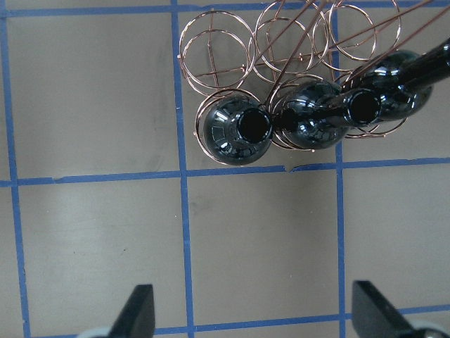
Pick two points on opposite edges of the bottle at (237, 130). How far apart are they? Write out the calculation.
True size ≈ 7.3 cm
Edge pixels: (231, 96), (244, 164)
Size in the image = √((244 − 231)² + (164 − 96)²) = 69 px
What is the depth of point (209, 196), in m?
0.489
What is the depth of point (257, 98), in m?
0.482
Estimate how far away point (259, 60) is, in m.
0.481
